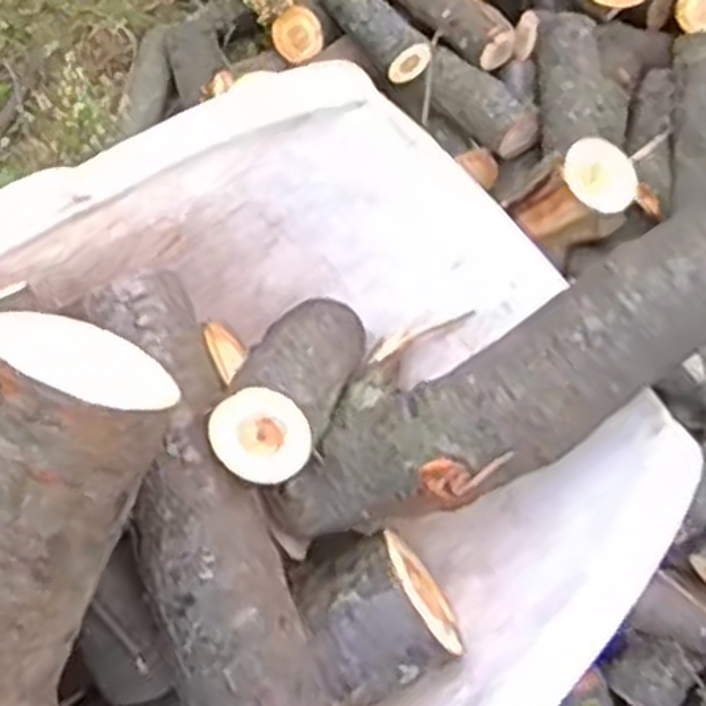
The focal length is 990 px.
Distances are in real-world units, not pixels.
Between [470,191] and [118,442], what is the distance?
0.260 meters

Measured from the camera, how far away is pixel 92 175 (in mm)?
486

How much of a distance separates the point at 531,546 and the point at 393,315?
0.141 metres

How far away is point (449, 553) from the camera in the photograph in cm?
59.6

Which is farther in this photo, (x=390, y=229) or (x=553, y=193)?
(x=553, y=193)

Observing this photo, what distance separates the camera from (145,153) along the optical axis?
1.619 feet

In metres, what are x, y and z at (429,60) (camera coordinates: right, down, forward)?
(0.090, -0.352, 1.180)

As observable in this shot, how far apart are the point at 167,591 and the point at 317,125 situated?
24.7 centimetres

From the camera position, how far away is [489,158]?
119.3 centimetres

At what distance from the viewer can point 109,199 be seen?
0.496 meters

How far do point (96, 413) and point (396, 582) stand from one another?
21.2 centimetres

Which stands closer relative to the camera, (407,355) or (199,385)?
(199,385)

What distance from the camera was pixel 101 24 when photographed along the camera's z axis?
131.6 cm

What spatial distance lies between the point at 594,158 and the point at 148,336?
1.371ft

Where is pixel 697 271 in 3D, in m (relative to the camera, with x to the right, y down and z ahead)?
(0.148, -0.039, 0.471)

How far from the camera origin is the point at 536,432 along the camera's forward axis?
506mm

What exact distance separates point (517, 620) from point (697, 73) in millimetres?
753

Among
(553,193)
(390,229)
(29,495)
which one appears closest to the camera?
(29,495)

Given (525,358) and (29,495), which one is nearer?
(29,495)

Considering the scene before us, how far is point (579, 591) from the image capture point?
0.527 metres

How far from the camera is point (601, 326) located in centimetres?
49.0

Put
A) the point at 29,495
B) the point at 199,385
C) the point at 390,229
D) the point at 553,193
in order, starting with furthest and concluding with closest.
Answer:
the point at 553,193, the point at 390,229, the point at 199,385, the point at 29,495

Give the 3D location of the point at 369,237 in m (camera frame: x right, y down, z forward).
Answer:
(0.008, -0.068, 0.574)
